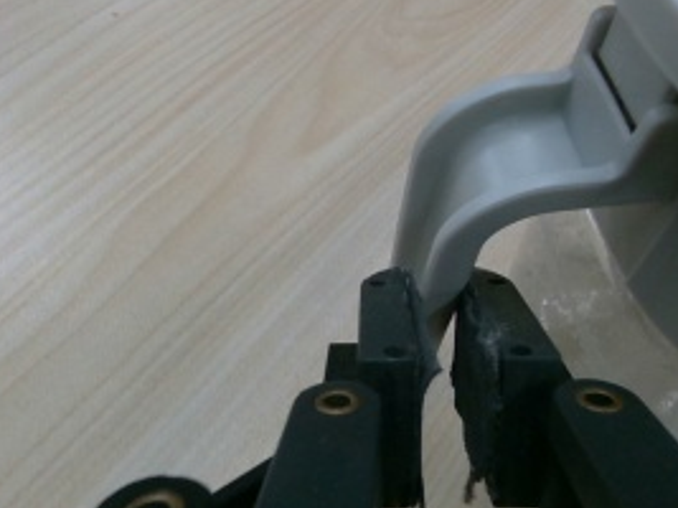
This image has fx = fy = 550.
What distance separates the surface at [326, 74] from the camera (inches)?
8.7 inches.
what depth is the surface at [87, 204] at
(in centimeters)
18.9 centimeters.
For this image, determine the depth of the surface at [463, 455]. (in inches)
5.3 inches.
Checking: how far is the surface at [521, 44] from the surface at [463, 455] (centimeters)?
17.3 centimeters.
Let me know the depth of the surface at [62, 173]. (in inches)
7.8 inches.
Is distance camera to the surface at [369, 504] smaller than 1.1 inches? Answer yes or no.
No.
